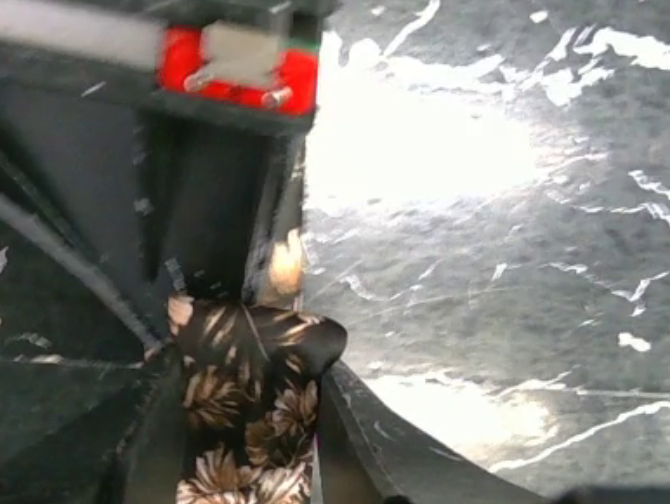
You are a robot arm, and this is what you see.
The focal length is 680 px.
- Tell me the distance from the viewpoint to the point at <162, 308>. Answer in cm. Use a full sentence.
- The z-distance from the camera to the point at <162, 308> is 13.5 cm.
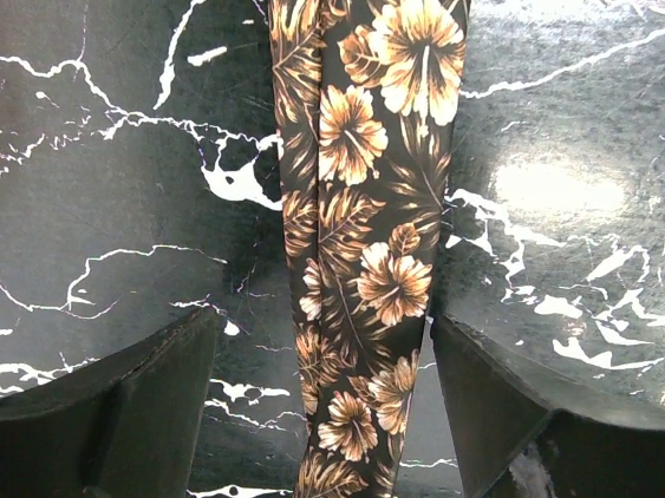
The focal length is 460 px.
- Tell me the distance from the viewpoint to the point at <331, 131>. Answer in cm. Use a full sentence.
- The z-distance from the camera to the point at <331, 131> is 11.2 cm.
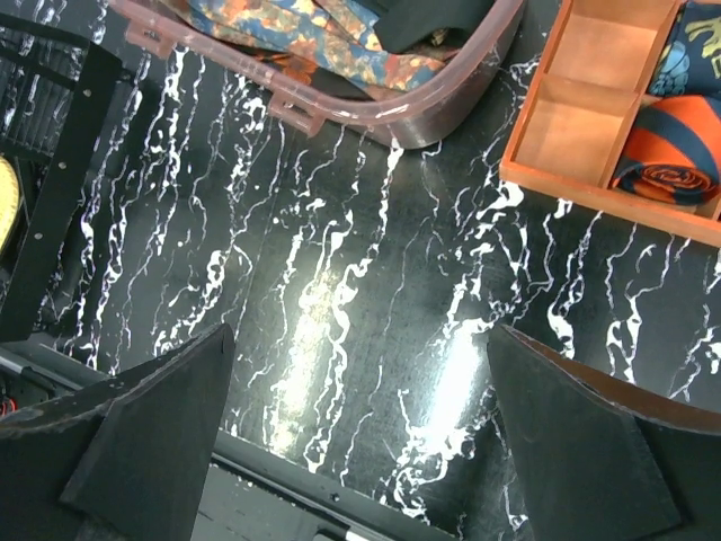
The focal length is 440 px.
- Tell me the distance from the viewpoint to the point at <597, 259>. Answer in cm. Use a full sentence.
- The z-distance from the camera to the point at <597, 259> is 41.3 cm.
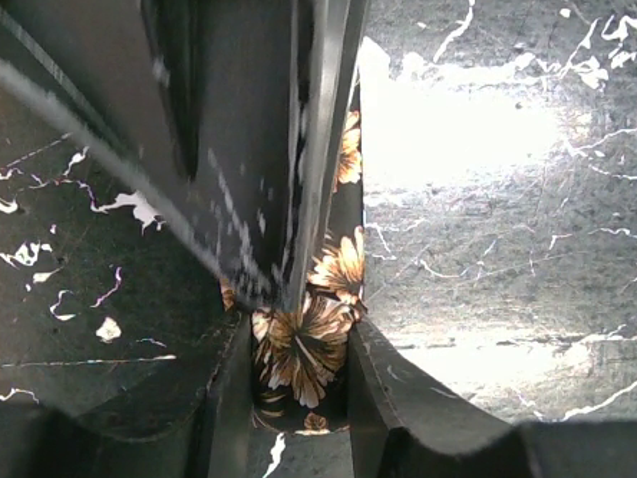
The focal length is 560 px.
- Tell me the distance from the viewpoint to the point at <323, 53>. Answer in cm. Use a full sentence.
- The z-distance from the camera to the point at <323, 53> is 7.1 cm.
